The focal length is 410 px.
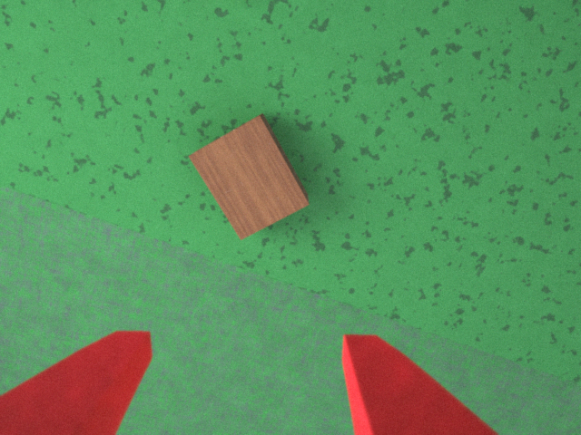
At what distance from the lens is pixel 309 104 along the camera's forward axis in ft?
0.986

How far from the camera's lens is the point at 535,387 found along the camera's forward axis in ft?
4.559

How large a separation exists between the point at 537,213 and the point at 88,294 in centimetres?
130.3

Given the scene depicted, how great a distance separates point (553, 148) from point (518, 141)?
0.090ft

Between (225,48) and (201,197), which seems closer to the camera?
(225,48)

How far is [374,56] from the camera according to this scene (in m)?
0.290

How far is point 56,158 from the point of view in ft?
1.029

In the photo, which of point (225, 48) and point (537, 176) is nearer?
point (225, 48)

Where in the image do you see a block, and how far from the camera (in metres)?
(251,177), 0.287 metres

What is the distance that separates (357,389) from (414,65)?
266mm

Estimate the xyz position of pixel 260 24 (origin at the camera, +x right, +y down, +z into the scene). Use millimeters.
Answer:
(-21, -135, 284)

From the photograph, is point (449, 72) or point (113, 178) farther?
point (113, 178)

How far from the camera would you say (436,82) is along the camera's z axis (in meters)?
0.295

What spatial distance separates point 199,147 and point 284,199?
79mm

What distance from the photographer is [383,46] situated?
0.946 ft

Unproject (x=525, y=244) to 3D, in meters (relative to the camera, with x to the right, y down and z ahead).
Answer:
(0.192, 0.022, 0.333)

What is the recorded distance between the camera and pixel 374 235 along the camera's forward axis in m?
0.331

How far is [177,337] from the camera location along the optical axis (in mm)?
1338
